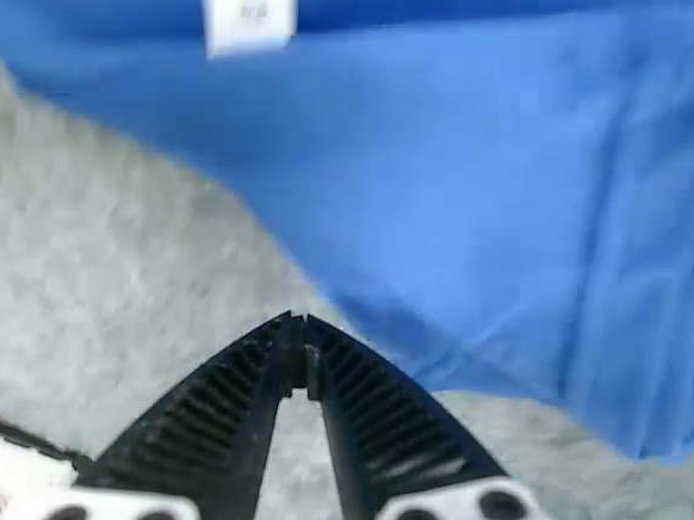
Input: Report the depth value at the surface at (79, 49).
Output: The surface at (79, 49) sits about 12.6 cm away.
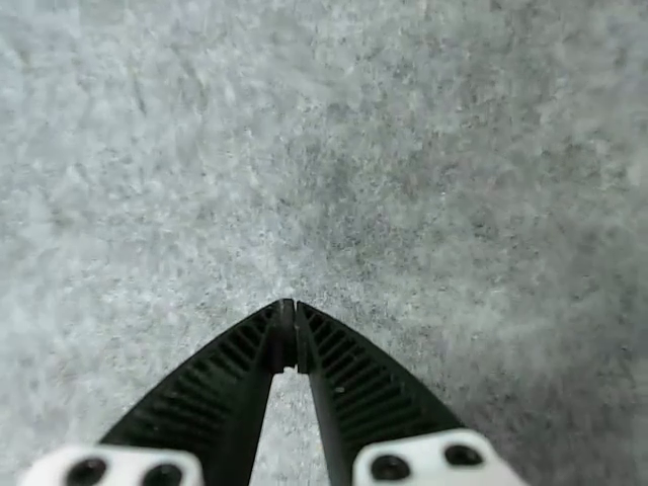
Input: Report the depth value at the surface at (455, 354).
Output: The surface at (455, 354) sits about 14.7 cm away.
